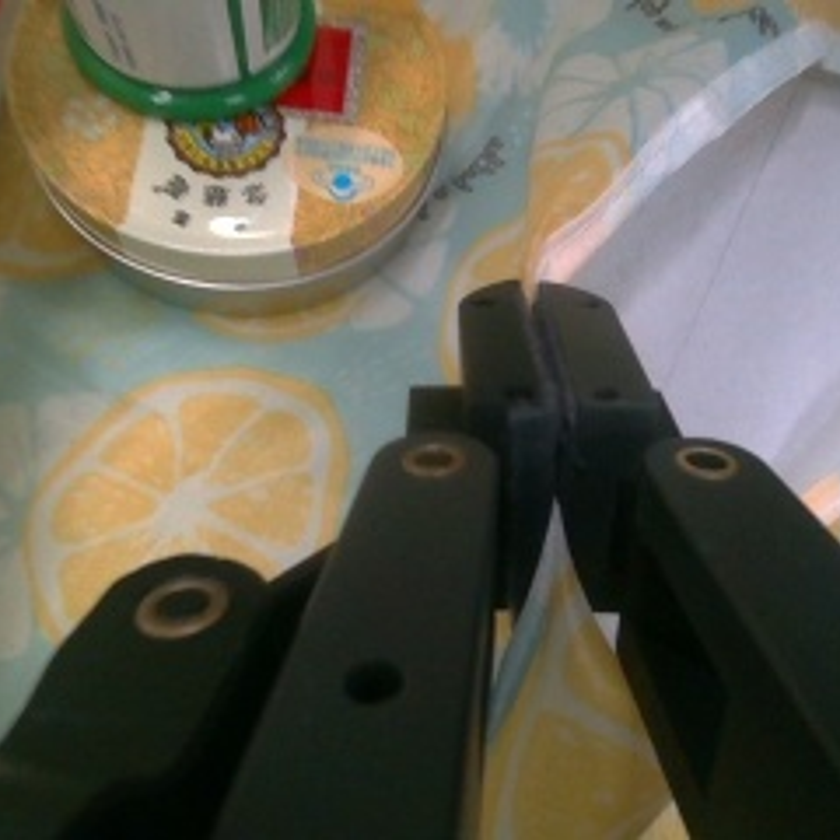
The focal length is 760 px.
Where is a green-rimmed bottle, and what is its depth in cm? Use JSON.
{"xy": [194, 61], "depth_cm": 11.5}
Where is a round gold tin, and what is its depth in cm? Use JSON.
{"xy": [246, 211], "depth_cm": 12.2}
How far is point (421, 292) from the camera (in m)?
0.149
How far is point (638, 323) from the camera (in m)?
0.154
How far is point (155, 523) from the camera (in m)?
0.126
